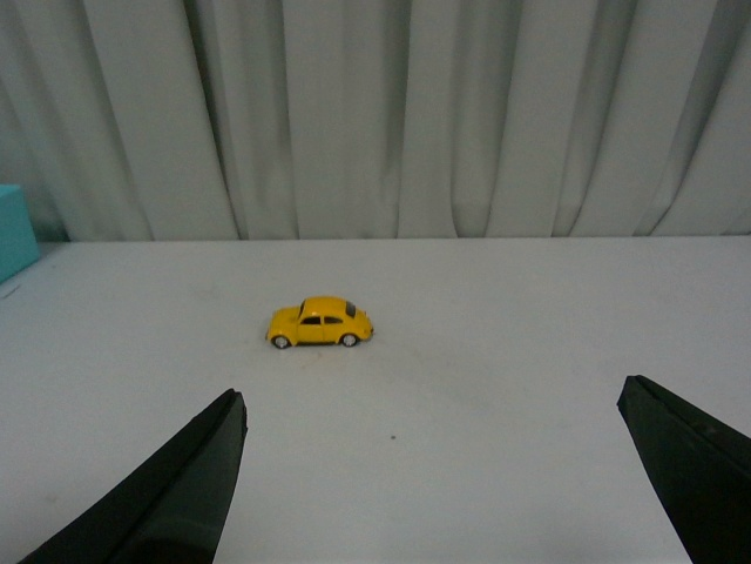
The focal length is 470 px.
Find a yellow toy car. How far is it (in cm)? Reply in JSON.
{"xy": [324, 320], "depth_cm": 48.2}
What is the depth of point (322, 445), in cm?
40.9
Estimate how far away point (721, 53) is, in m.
0.561
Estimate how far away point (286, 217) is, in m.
0.677
